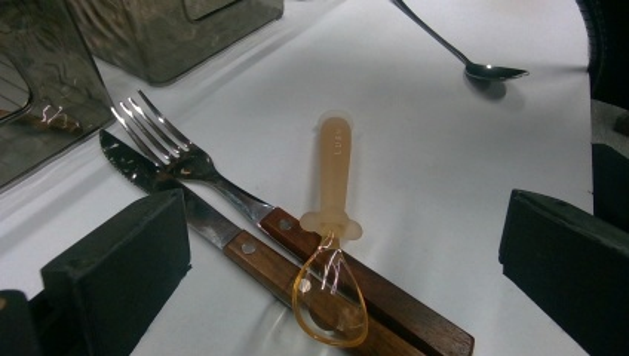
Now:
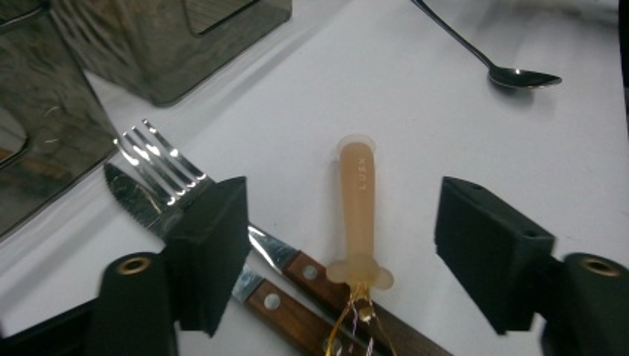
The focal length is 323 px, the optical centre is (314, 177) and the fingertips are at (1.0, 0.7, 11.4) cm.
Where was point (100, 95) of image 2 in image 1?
[101, 73]
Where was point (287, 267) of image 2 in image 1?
[264, 220]
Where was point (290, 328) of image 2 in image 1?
[264, 270]
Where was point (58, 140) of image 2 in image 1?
[59, 109]
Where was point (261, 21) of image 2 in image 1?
[254, 17]
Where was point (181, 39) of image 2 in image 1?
[178, 24]
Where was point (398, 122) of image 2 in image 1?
[377, 105]
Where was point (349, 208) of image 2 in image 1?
[324, 169]
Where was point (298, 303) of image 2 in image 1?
[273, 250]
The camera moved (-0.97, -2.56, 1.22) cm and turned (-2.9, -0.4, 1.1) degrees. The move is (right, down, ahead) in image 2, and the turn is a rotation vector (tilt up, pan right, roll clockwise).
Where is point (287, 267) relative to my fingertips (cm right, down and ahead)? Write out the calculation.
Same point in image 1: (264, 220)
Lens distortion: small
Corrected for the turn = (264, 220) rotated by (2.9, 0.4, -1.1) degrees = (267, 204)
Parallax in y = 204 − 267 = -63 px
Pixels from centre = 204 − 177 = 27 px
Depth = (focal length × move down − pixels from centre × move ahead) / parallax = (323 × (-2.56) − 27 × 1.22) / (-63) = (-826.88 − 32.94) / (-63) = -859.82 / (-63) = 13.6 cm
Right of the camera = (x − centre x) × depth / focal length = (287 − 314) × 13.6 / 323 = -1.1 cm
Down from the camera = (y − centre y) × depth / focal length = (267 − 177) × 13.6 / 323 = 3.8 cm
From the fingertips = (right, down, depth) − fingertips = (-1.1, 3.8, 13.6) − (1.0, 0.7, 11.4) = (-2.1, 3.1, 2.2) cm
Between the fingers? no
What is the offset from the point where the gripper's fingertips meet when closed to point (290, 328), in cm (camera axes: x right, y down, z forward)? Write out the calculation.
Same point in image 1: (264, 270)
Lens distortion: small
Corrected for the turn = (264, 270) rotated by (2.9, 0.4, -1.1) degrees = (269, 253)
Parallax in y = 253 − 328 = -75 px
Pixels from centre = 253 − 177 = 76 px
Depth = (focal length × move down − pixels from centre × move ahead) / parallax = (323 × (-2.56) − 76 × 1.22) / (-75) = (-826.88 − 92.72) / (-75) = -919.6 / (-75) = 12.3 cm
Right of the camera = (x − centre x) × depth / focal length = (290 − 314) × 12.3 / 323 = -0.9 cm
Down from the camera = (y − centre y) × depth / focal length = (328 − 177) × 12.3 / 323 = 5.8 cm
From the fingertips = (right, down, depth) − fingertips = (-0.9, 5.8, 12.3) − (1.0, 0.7, 11.4) = (-1.9, 5.1, 0.9) cm
Between the fingers? no
